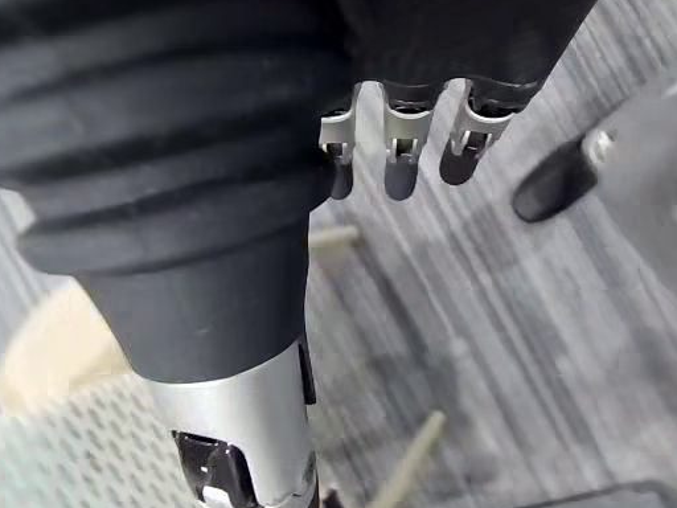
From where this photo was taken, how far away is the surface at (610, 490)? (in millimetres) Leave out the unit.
557

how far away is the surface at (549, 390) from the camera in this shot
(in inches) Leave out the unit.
22.8

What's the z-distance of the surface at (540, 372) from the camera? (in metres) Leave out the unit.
0.581

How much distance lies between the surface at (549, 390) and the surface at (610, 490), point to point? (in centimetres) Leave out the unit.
16.6

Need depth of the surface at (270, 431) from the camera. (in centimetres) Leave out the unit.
6.6

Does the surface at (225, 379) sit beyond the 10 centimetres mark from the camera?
no

